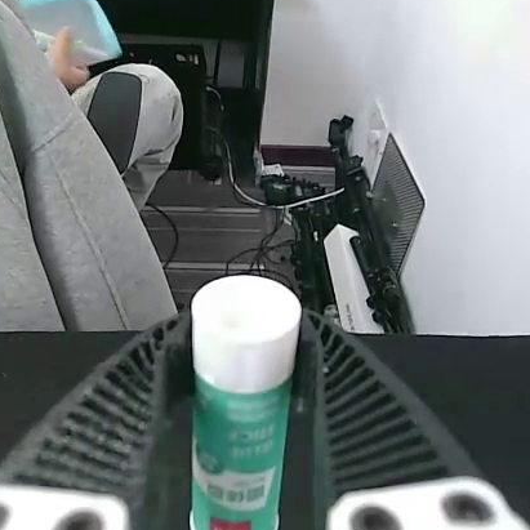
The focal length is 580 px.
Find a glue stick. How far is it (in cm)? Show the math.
Position in the image: (246, 317)
Endpoints: (195, 406), (288, 406)
Span in pixels = 288 - 195 = 93 px
True span ≈ 2.0 cm
Distance from the camera = focal length * true span / span in pixels = 580 * 2.0 / 93 = 12.5 cm
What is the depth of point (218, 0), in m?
1.599
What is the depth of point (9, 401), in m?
0.424
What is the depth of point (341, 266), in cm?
129.2
